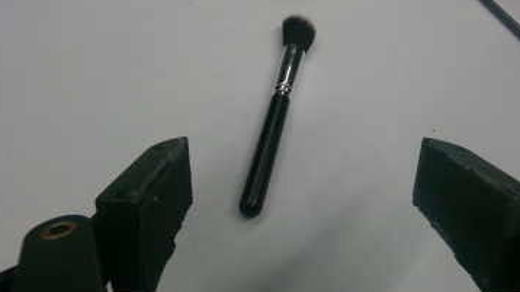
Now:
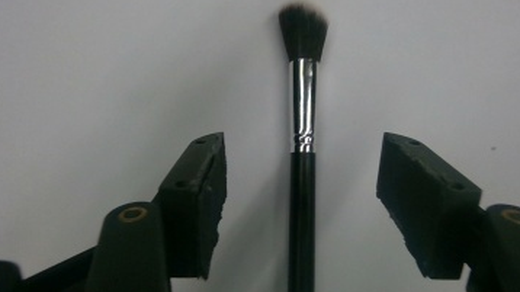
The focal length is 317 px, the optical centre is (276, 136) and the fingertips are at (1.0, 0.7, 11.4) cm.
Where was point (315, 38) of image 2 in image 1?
[305, 35]
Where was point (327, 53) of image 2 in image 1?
[313, 51]
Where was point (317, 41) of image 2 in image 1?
[306, 37]
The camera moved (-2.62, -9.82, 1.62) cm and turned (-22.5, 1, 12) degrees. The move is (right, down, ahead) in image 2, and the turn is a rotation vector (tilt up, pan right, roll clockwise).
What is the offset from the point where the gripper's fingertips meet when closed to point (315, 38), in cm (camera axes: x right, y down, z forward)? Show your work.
Match in image 1: (305, 35)
Lens distortion: small
Without the rotation = (305, 35) rotated by (22.5, -1, -12) degrees = (264, -135)
Disparity in y = -135 - 38 = -173 px
Pixels from centre = -135 - 136 = -271 px
Depth = (focal length · move down - pixels from centre · move ahead) / disparity = (317 · (-9.82) - (-271) · 1.62) / (-173) = (-3112.94 - (-439.02)) / (-173) = -2673.92 / (-173) = 15.5 cm
Right of the camera = (x - centre x) · depth / focal length = (315 - 276) · 15.5 / 317 = 1.9 cm
Down from the camera = (y - centre y) · depth / focal length = (38 - 136) · 15.5 / 317 = -4.8 cm
Offset = (right, down, depth) - fingertips = (1.9, -4.8, 15.5) - (1.0, 0.7, 11.4) = (0.9, -5.5, 4.1) cm
Between the fingers? no
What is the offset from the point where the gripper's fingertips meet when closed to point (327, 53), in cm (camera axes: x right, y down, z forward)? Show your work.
Match in image 1: (313, 51)
Lens distortion: small
Without the rotation = (313, 51) rotated by (22.5, -1, -12) degrees = (277, -113)
Disparity in y = -113 - 53 = -166 px
Pixels from centre = -113 - 136 = -249 px
Depth = (focal length · move down - pixels from centre · move ahead) / disparity = (317 · (-9.82) - (-249) · 1.62) / (-166) = (-3112.94 - (-403.38)) / (-166) = -2709.56 / (-166) = 16.3 cm
Right of the camera = (x - centre x) · depth / focal length = (327 - 276) · 16.3 / 317 = 2.6 cm
Down from the camera = (y - centre y) · depth / focal length = (53 - 136) · 16.3 / 317 = -4.3 cm
Offset = (right, down, depth) - fingertips = (2.6, -4.3, 16.3) - (1.0, 0.7, 11.4) = (1.6, -5.0, 4.9) cm
Between the fingers? no
